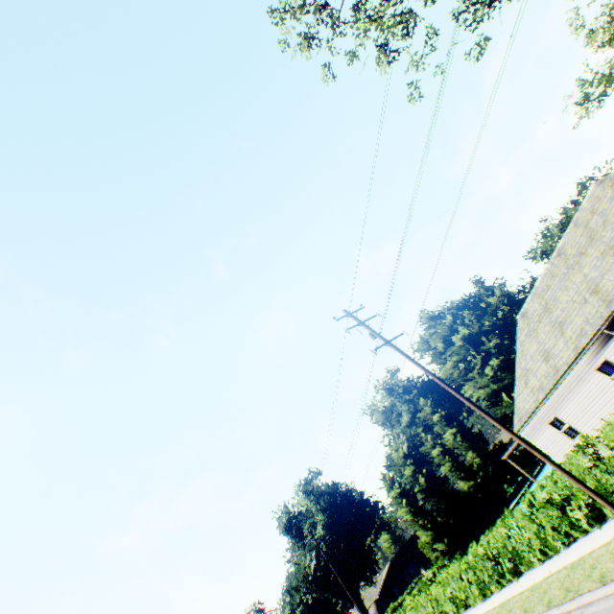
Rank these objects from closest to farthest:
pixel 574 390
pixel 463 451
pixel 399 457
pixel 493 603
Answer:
pixel 493 603, pixel 574 390, pixel 399 457, pixel 463 451

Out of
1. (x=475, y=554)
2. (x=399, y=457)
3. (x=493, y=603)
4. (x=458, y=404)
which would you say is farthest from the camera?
(x=458, y=404)

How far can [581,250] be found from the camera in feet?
59.1

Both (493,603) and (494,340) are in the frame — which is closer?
(493,603)

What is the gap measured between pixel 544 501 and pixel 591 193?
17.2 m

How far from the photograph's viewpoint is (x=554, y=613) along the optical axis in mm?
8867

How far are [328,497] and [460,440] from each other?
23.8 m

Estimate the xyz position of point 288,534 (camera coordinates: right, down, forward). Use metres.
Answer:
(-3.17, 38.59, 52.00)

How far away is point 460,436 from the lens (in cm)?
4675

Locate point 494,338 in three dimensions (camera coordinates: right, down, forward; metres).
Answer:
(27.59, 4.59, 45.16)

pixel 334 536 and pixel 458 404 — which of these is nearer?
pixel 334 536

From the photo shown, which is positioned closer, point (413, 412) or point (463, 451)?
point (463, 451)

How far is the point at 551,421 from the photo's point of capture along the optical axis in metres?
19.7

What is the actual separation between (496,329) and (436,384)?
69.9 ft

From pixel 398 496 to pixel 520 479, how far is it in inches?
769

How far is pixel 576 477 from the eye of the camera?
31.3 feet

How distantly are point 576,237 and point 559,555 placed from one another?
1688cm

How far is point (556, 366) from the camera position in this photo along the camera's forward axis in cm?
1834

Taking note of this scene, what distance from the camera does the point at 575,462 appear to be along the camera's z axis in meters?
10.2

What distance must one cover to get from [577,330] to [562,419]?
5.84 meters

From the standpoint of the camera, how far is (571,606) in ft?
27.5

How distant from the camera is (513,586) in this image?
44.1ft

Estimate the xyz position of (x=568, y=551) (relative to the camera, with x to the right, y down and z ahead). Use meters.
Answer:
(9.37, 8.75, 11.00)
